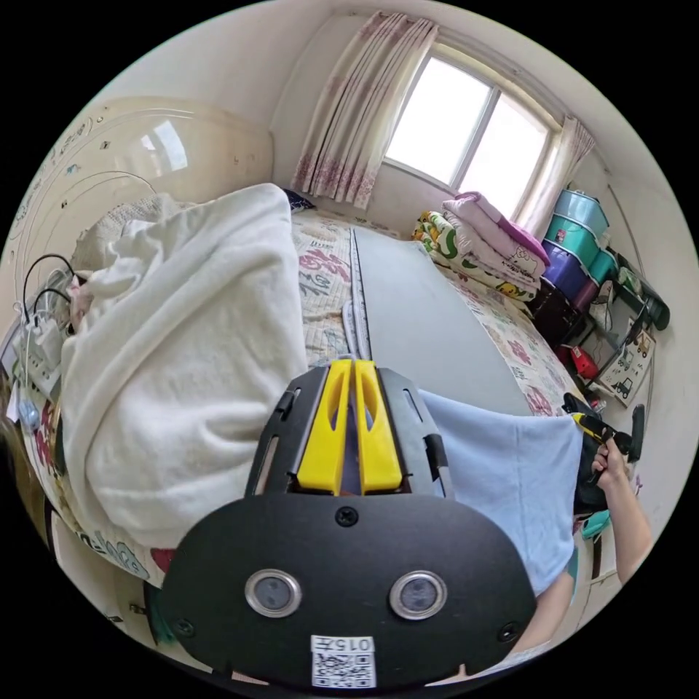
- depth reading for point x=300, y=196 (m): 1.396
- point x=428, y=321 depth from viewpoint (m): 0.598
- point x=199, y=429 camera range (m): 0.101
- which farther point x=275, y=236 or point x=369, y=345: point x=369, y=345
- point x=494, y=333–point x=275, y=236 distance (m): 0.942
- deeper object, point x=220, y=264 vs point x=494, y=333: point x=494, y=333
